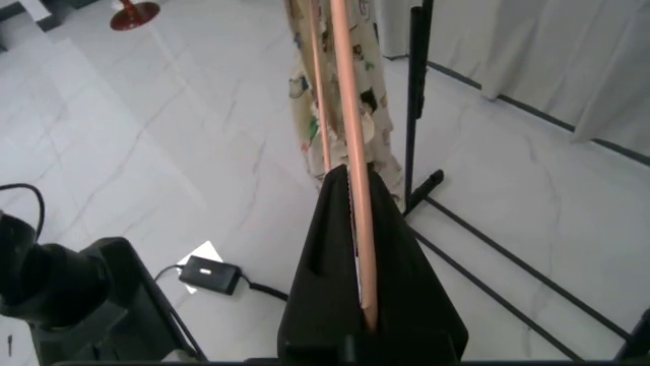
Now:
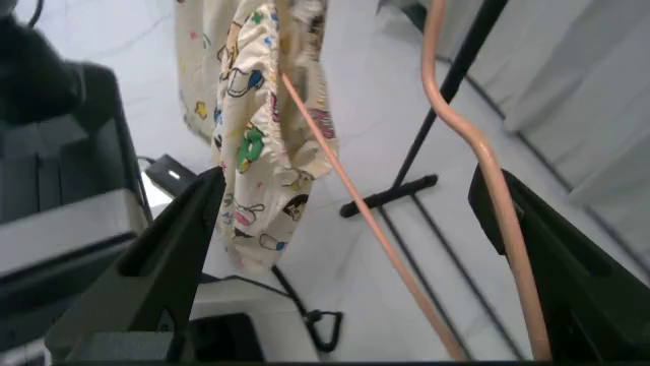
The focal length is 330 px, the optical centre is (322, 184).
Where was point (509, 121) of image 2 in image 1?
[485, 89]
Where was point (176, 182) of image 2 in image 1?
[208, 277]
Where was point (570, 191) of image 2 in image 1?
[573, 131]
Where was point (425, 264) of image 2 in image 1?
[465, 259]
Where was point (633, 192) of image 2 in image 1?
[632, 110]
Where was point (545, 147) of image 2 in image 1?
[531, 99]
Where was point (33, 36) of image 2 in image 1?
[55, 253]
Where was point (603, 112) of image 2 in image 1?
[569, 48]
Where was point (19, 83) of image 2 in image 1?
[59, 296]
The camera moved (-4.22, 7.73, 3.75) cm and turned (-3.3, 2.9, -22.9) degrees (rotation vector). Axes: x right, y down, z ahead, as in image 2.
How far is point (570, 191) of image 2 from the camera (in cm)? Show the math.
Match in image 1: (573, 131)
Lens distortion: small
Without the rotation = (573, 131) rotated by (3.3, -2.9, 22.9) degrees = (553, 210)
Parallax in y = 210 - 191 = 19 px
Pixels from centre = 210 - 184 = 26 px
Depth = (focal length * move down - pixels from centre * move ahead) / parallax = (330 * 7.73 - 26 * 3.75) / 19 = (2550.9 - 97.5) / 19 = 2453.4 / 19 = 129.1 cm
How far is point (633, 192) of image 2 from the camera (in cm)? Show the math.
Match in image 1: (632, 110)
Lens distortion: too large to triangulate
Estimated depth ~ 111.8 cm
